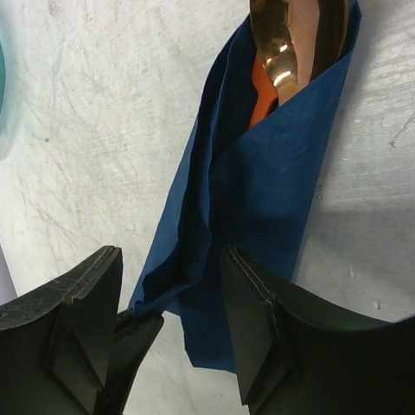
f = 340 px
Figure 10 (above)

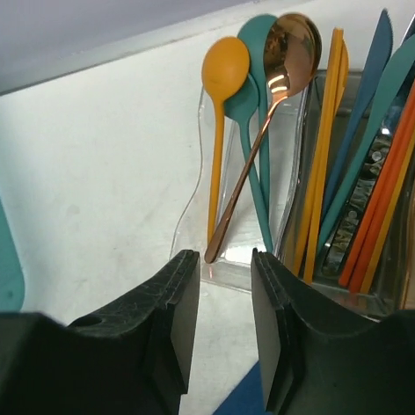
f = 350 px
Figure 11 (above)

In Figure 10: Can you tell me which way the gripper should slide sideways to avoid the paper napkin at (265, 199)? left
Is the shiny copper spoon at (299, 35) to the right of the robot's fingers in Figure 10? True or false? true
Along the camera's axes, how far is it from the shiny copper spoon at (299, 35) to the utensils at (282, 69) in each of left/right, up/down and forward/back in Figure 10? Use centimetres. 0.3 left, 0.8 down, 1.1 forward
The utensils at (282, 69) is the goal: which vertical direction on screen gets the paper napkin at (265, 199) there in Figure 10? up
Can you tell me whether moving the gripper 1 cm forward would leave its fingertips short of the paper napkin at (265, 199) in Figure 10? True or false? true
